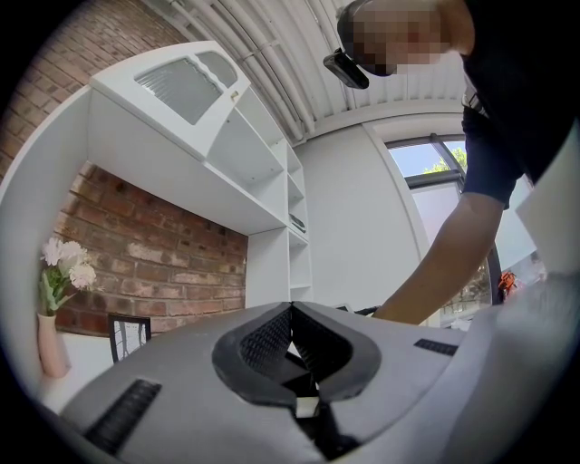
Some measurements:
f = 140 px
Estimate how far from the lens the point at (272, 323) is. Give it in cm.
Approximately 7.7 cm

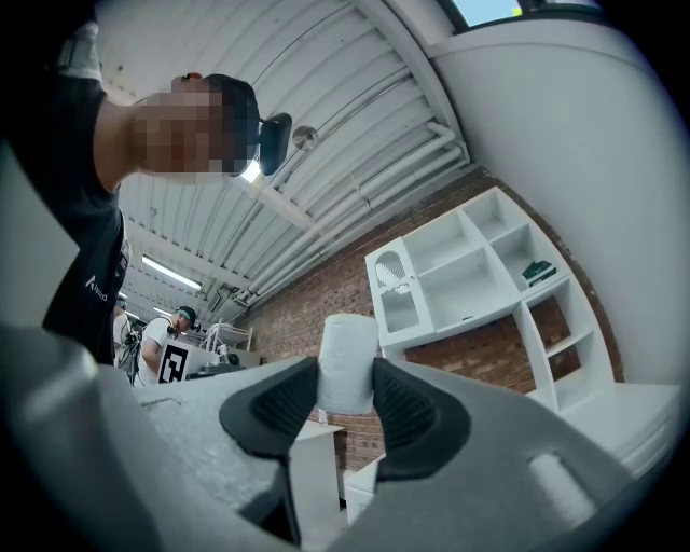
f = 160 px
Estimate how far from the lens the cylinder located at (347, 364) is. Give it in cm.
Approximately 9.8 cm

